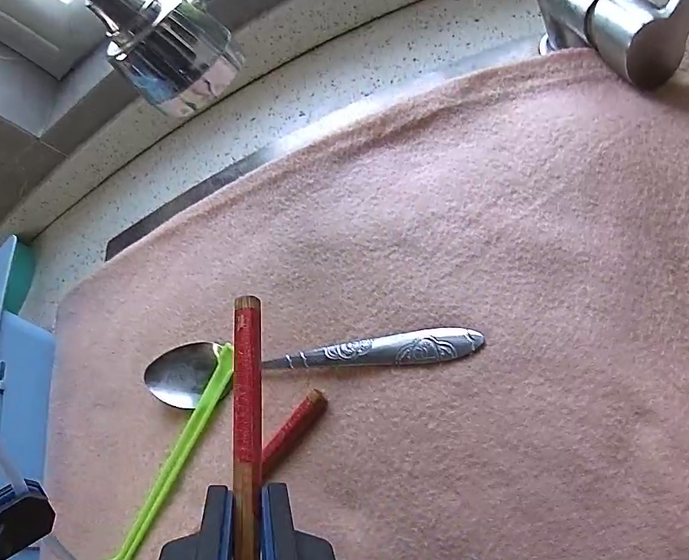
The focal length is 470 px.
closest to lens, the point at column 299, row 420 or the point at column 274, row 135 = The point at column 299, row 420.
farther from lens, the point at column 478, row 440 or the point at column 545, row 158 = The point at column 545, row 158.
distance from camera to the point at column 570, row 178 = 7.0 inches.
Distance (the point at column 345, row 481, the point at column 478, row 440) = 2.1 inches.
